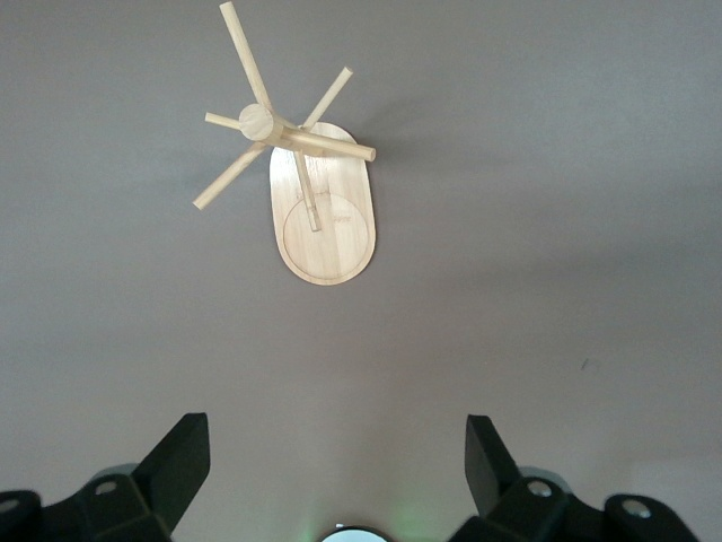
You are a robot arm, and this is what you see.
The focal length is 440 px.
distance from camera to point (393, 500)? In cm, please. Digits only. 70.8
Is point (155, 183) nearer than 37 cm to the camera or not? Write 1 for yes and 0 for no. 0
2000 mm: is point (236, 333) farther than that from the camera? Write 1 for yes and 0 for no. 0
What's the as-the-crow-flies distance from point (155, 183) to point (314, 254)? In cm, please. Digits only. 24.2
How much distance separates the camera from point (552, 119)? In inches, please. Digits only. 22.4
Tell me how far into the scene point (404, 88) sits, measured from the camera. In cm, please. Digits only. 56.7
